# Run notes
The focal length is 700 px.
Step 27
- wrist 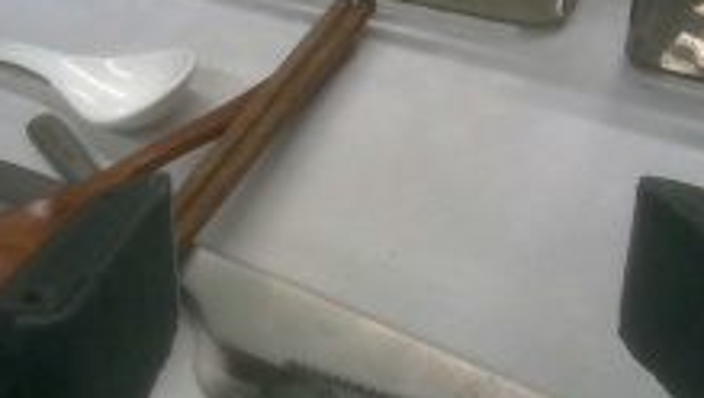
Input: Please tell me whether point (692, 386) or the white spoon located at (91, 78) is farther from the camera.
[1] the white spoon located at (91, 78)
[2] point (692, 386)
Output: 1
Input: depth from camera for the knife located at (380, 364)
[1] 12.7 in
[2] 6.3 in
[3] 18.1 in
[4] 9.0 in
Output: 2
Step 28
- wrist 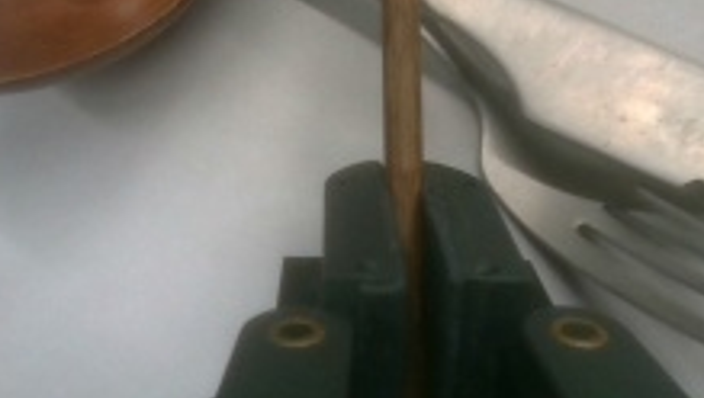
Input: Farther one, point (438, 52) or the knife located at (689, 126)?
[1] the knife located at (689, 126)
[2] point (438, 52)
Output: 2
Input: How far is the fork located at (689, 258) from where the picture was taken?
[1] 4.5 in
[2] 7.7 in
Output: 1
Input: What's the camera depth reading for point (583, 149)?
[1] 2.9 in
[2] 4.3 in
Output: 2
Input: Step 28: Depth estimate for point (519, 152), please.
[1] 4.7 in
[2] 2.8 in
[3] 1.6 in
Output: 1
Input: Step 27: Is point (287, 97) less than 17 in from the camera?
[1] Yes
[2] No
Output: 1
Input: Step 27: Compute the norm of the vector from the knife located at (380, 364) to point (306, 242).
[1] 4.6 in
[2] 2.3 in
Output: 2
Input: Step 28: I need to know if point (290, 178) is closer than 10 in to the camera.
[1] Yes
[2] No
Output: 1
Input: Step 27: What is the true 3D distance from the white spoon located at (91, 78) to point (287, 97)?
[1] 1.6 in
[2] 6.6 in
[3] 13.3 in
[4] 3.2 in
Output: 4
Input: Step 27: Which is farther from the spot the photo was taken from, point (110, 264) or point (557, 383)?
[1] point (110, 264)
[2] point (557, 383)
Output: 2
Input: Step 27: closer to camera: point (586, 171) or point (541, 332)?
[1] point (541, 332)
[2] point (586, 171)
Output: 1
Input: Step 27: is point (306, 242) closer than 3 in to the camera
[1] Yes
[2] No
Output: 2
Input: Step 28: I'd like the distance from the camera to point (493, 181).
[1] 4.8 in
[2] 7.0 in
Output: 1
